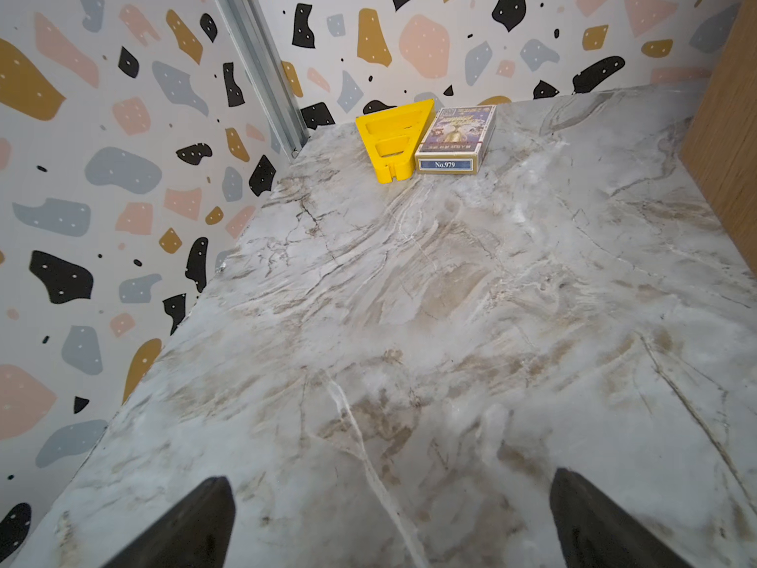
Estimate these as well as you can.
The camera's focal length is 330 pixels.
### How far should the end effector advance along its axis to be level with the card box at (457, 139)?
29 centimetres

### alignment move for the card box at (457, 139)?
right by 6 centimetres / up by 8 centimetres

